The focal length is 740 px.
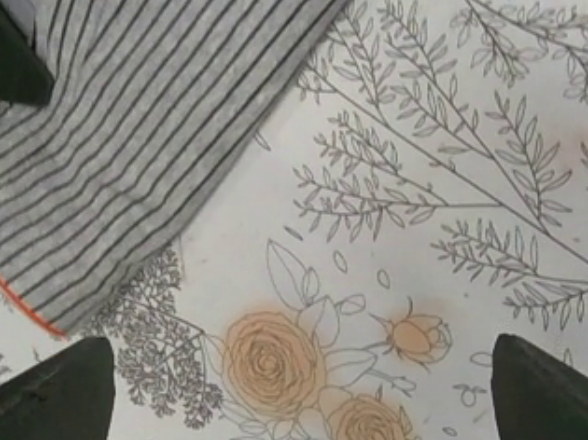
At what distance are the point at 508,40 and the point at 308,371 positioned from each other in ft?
0.41

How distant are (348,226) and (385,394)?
5.7cm

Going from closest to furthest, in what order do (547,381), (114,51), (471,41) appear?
(547,381)
(471,41)
(114,51)

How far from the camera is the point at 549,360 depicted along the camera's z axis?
124 millimetres

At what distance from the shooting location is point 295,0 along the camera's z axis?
0.23m

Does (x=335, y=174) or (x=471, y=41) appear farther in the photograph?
(x=335, y=174)

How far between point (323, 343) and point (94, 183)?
104mm

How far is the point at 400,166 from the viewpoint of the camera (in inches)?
8.87

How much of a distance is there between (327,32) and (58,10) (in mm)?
106

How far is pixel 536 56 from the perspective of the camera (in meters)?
0.20

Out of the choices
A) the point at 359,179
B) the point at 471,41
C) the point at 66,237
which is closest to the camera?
the point at 471,41

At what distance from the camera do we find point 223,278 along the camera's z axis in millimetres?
260

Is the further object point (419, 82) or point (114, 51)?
point (114, 51)

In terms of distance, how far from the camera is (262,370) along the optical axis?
0.847ft

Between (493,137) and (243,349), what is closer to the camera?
(493,137)

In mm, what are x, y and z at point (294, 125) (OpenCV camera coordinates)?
(0, -30, 239)

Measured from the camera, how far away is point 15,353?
313 millimetres

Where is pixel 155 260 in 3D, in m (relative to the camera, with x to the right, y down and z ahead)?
(-0.051, 0.015, 0.272)

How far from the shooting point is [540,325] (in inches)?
8.37

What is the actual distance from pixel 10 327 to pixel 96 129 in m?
0.10

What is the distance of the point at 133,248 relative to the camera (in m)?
0.27

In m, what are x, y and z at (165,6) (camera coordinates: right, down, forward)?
(-0.043, -0.071, 0.248)

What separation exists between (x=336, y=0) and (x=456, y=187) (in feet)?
0.22
